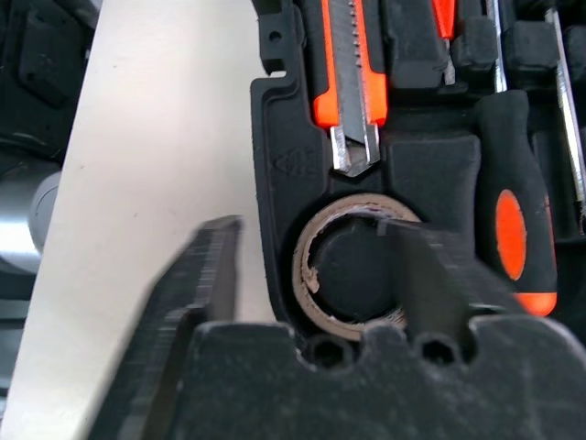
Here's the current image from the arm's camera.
Input: From the camera, how far is pixel (323, 257)?
Output: 12.9cm
Input: How far is pixel (313, 198) from where the picture was taken?
Output: 13.0cm
Input: Which one is more in the foreground, pixel (68, 277) or pixel (482, 191)?
Output: Pixel (482, 191)
Input: How far from the camera would you say pixel (303, 420) is?
Output: 4.8cm
Input: What's the camera's distance to pixel (537, 76)?
Output: 14.1cm
Input: Please give distance of pixel (313, 198) from pixel (482, 191).
Output: 6.1cm
Input: What's the camera's distance to pixel (553, 91)?
Output: 14.1cm
